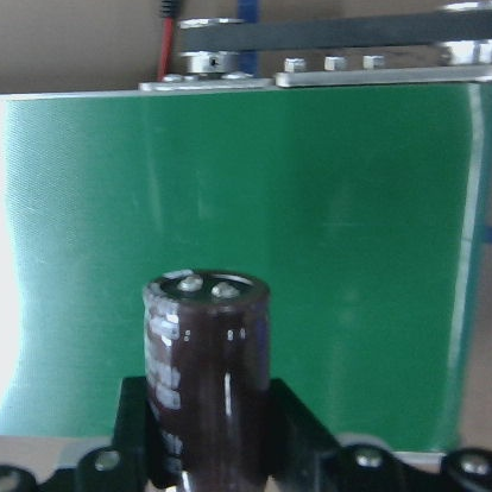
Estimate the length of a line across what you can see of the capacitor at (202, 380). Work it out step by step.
Actual size ≈ 3.0 cm
Edges: (147, 380), (269, 380)
Size in the image = 269 - 147 = 122 px
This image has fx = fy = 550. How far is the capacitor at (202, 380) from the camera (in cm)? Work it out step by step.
Distance from the camera = focal length × actual size / size in the image = 550 × 3.0 / 122 = 13.5 cm
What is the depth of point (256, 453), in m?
0.133
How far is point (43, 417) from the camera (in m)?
0.246
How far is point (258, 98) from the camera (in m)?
0.206
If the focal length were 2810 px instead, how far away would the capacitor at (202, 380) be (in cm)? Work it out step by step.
Distance from the camera = focal length × actual size / size in the image = 2810 × 3.0 / 122 = 69.1 cm
